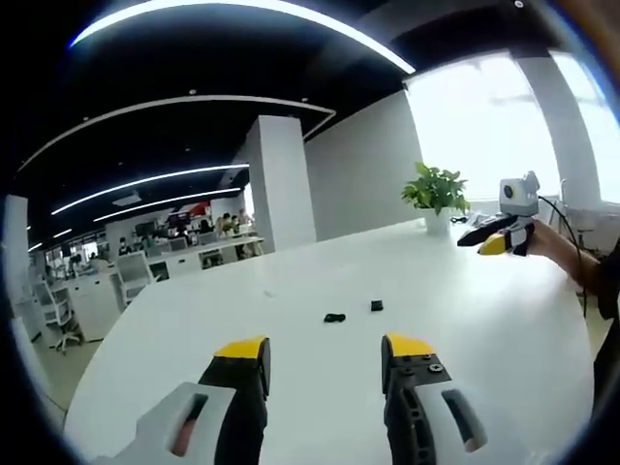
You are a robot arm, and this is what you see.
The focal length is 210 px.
Between pixel (294, 182) and pixel (443, 112), the one more in the foreground is pixel (443, 112).
The distance from the camera to pixel (318, 134) is 355 centimetres.
Pixel (371, 188) has a depth from the camera of 288 centimetres.
In camera coordinates, pixel (359, 296) has a depth of 40 centimetres.
Measured from the camera, pixel (201, 312) is 40 centimetres away.
From the lens, pixel (464, 222) is about 116 centimetres away.
